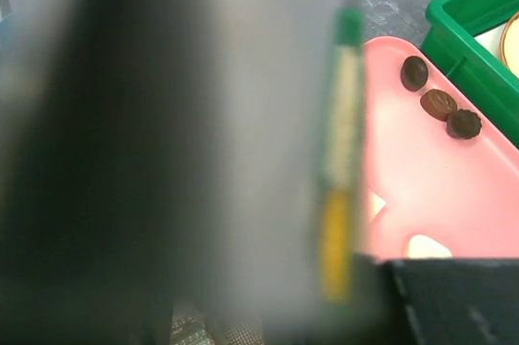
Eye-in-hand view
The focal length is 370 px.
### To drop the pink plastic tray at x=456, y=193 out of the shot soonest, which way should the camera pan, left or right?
left

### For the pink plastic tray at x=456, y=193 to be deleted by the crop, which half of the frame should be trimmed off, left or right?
right

